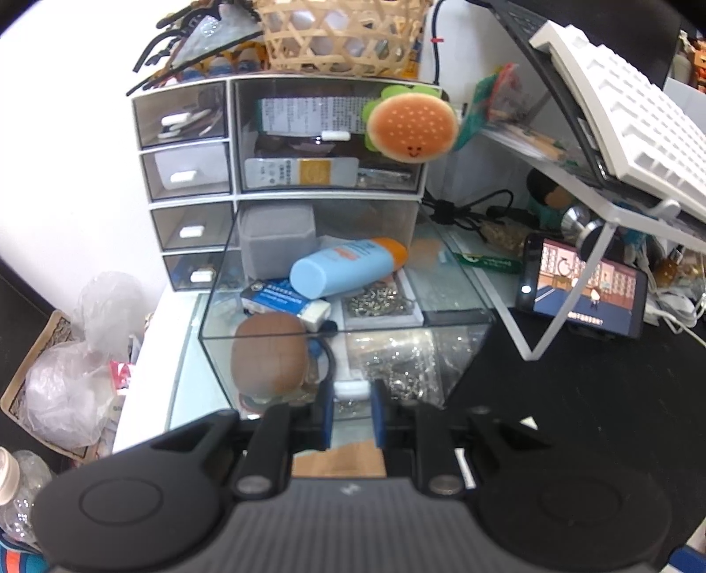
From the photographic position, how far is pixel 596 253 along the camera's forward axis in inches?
6.48

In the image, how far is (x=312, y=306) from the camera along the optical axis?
0.676 feet

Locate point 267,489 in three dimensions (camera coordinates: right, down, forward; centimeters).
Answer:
(-1.6, 3.5, 5.6)

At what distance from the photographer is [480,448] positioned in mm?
72

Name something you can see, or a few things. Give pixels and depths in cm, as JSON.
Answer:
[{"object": "drawer", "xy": [248, 282], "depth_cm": 21.8}]

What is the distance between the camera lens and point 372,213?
0.824 feet

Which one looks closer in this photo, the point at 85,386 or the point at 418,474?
the point at 418,474

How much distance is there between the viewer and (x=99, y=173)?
307 mm

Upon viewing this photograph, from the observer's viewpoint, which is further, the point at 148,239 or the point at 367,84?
the point at 148,239

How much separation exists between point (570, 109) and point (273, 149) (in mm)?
205

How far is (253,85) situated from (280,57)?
29 millimetres

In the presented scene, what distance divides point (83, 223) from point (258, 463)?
50.1cm

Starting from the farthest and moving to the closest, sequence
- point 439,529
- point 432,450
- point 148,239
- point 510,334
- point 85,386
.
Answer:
point 148,239 > point 85,386 > point 510,334 > point 432,450 > point 439,529

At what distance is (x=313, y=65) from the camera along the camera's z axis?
151 millimetres

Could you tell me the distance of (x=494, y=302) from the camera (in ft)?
0.96

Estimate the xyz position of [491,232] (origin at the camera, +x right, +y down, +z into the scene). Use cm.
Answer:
(16.7, -9.3, 35.4)

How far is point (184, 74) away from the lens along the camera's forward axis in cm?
18.0

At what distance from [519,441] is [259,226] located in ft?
0.68
